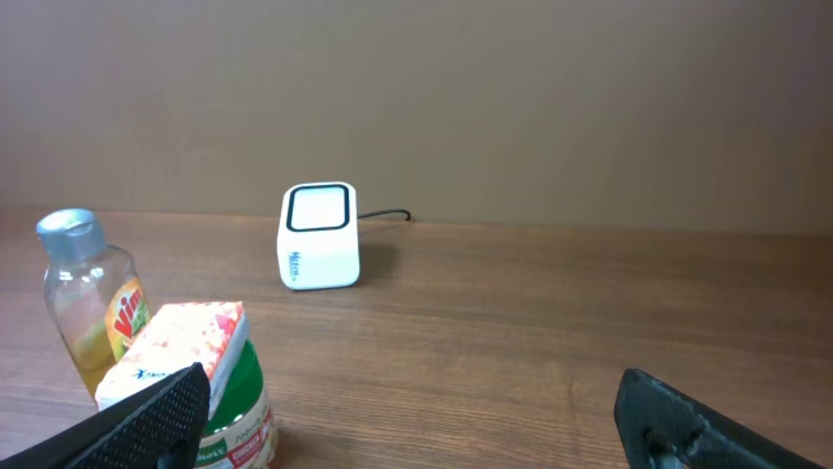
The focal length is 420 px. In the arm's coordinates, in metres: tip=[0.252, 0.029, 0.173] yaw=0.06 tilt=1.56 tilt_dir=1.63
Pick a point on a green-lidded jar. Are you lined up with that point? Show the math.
Green-lidded jar: pixel (238, 442)
Spot straight below the gripper: below the picture
Error right in the picture ≈ -0.104 m
Error up in the picture ≈ 0.097 m
Picture right, in the arm's axes = (cos(yaw), sin(yaw)) = (cos(0.06), sin(0.06)) = (0.998, 0.060)
Picture up, in the arm's axes = (-sin(yaw), cos(yaw)) = (-0.060, 0.998)
Move = error right * picture right + error up * picture up = -0.104 * (0.998, 0.060) + 0.097 * (-0.060, 0.998) = (-0.110, 0.091) m
Target = tip + move = (0.252, 0.029) + (-0.110, 0.091) = (0.142, 0.120) m
Length of the move = sqrt((-0.110)^2 + 0.091^2) = 0.143 m
Lined up (within 0.02 m)? 0.143 >= 0.02, so no
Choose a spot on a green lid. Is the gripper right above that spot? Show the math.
Green lid: pixel (244, 388)
Spot straight below the gripper: below the picture
Error right in the picture ≈ -0.101 m
Error up in the picture ≈ 0.112 m
Picture right, in the arm's axes = (cos(yaw), sin(yaw)) = (cos(0.06), sin(0.06)) = (0.998, 0.060)
Picture up, in the arm's axes = (-sin(yaw), cos(yaw)) = (-0.060, 0.998)
Move = error right * picture right + error up * picture up = -0.101 * (0.998, 0.060) + 0.112 * (-0.060, 0.998) = (-0.108, 0.106) m
Target = tip + move = (0.252, 0.029) + (-0.108, 0.106) = (0.144, 0.135) m
Length of the move = sqrt((-0.108)^2 + 0.106^2) = 0.151 m
Lined up (within 0.02 m)? 0.151 >= 0.02, so no
